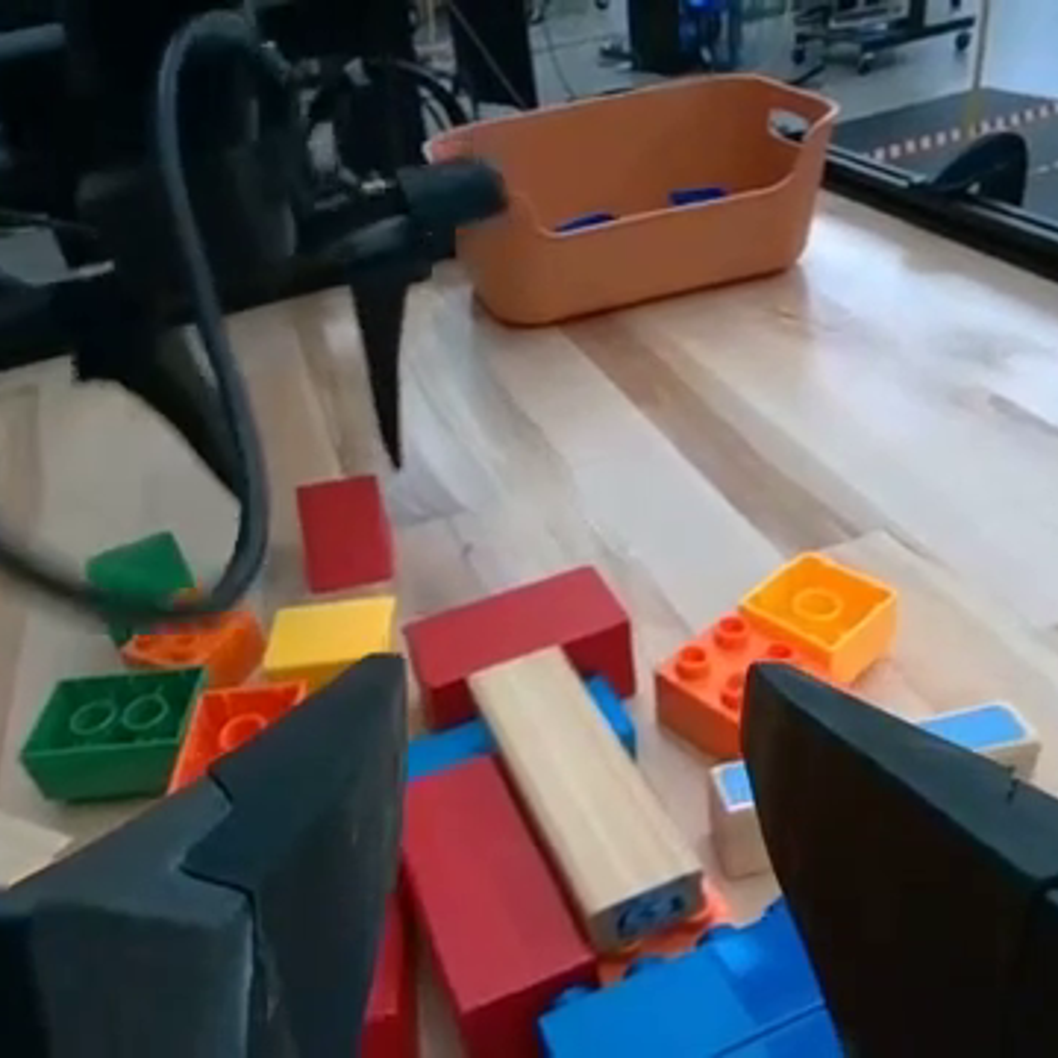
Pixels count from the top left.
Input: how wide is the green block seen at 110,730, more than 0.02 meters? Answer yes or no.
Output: yes
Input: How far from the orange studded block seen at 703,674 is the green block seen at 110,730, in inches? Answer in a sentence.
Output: Measured in 3D, the distance from the green block seen at 110,730 to the orange studded block seen at 703,674 is 6.7 inches.
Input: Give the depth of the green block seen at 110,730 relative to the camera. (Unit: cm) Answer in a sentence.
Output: The depth of the green block seen at 110,730 is 27.5 centimeters.
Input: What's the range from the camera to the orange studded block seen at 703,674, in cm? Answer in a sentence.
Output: Relative to the camera, the orange studded block seen at 703,674 sits at a depth of 25.8 centimeters.
